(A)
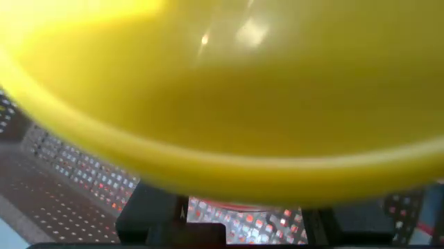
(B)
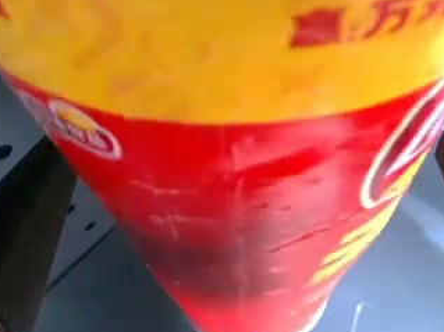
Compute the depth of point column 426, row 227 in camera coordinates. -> Maybe 19.1 centimetres.
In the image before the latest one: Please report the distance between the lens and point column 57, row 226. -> Maybe 23.6 centimetres.
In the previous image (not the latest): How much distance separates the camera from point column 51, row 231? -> 22.8 centimetres or so.
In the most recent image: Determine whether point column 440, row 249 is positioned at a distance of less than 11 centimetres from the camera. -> No.
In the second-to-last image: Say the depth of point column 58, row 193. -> It's 28.0 centimetres away.
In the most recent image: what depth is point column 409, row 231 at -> Estimated at 19.1 centimetres.
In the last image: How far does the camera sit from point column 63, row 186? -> Approximately 10.7 centimetres.
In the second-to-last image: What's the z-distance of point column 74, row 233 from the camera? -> Around 23.4 centimetres.
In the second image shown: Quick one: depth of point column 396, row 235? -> About 19.1 centimetres.
